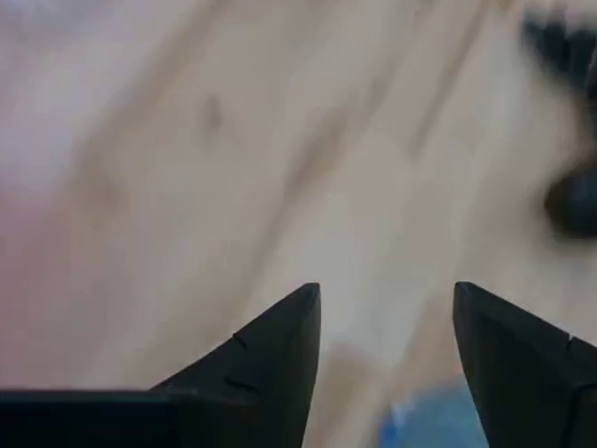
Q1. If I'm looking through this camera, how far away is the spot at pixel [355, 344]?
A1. Depth: 247 mm.

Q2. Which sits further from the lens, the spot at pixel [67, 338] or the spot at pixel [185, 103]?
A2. The spot at pixel [185, 103] lies farther out.

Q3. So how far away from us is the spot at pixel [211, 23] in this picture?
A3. 291 mm, roughly.

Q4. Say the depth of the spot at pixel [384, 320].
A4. Its depth is about 253 mm.

